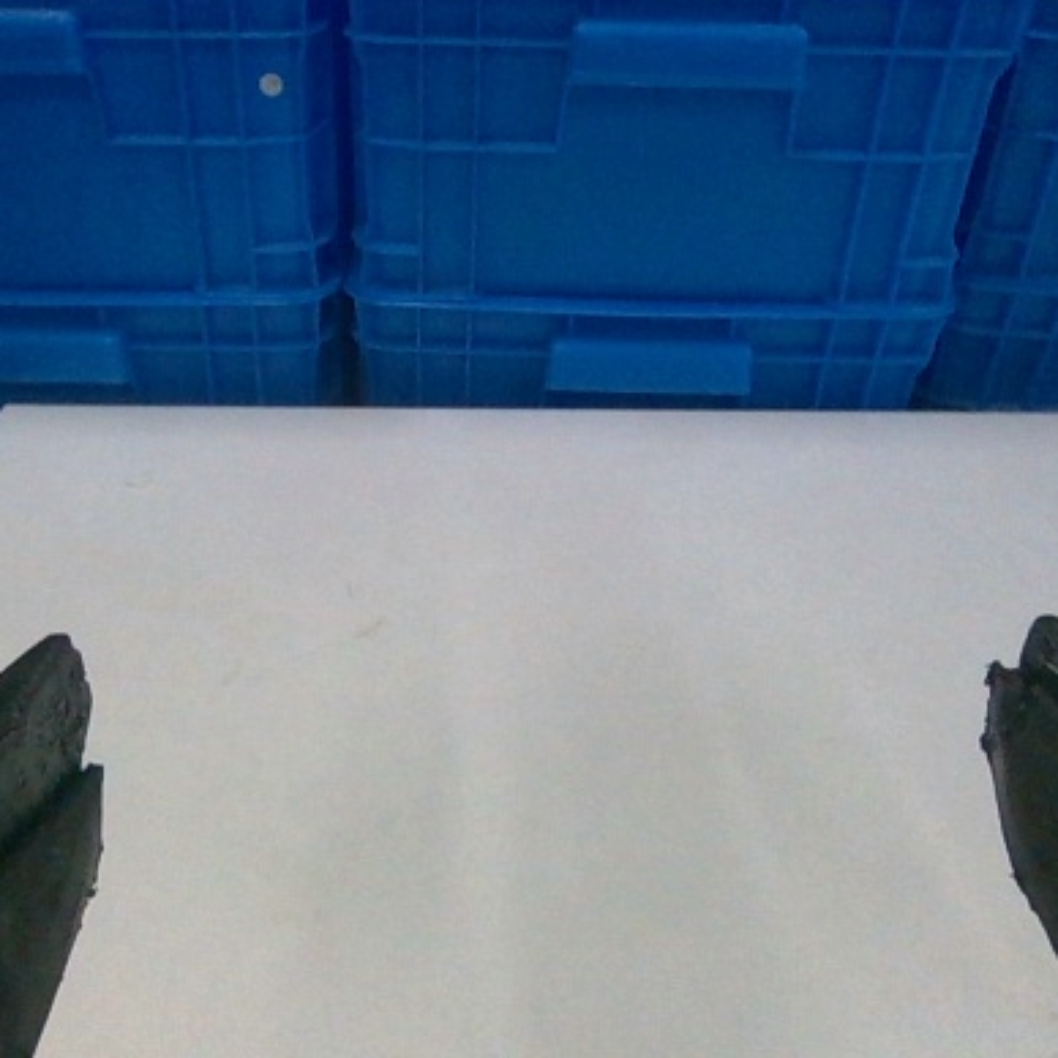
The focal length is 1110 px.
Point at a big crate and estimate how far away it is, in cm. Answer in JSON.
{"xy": [723, 115], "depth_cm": 51.4}
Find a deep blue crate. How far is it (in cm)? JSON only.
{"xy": [77, 91], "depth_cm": 50.1}
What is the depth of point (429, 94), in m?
0.513
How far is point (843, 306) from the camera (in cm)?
56.3
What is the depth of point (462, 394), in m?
0.593
